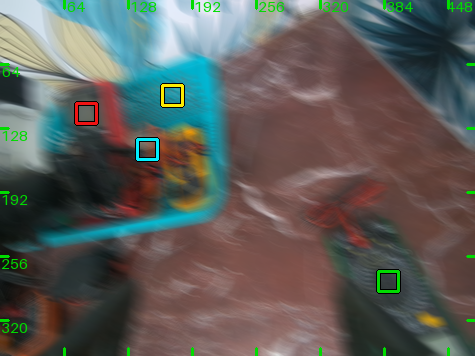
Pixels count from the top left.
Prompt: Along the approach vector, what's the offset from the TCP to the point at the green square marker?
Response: approx. 9.6 cm

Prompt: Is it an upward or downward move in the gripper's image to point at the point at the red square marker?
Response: up

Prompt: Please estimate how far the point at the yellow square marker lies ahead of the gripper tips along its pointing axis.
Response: approx. 35.3 cm

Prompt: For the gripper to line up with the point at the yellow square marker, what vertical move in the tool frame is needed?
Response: up by 3.2 cm

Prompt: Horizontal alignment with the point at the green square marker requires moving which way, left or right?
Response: right

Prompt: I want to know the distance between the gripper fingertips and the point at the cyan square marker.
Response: approx. 33.9 cm

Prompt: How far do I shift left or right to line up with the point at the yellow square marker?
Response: left by 11.9 cm

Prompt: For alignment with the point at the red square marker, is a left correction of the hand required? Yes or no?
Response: yes

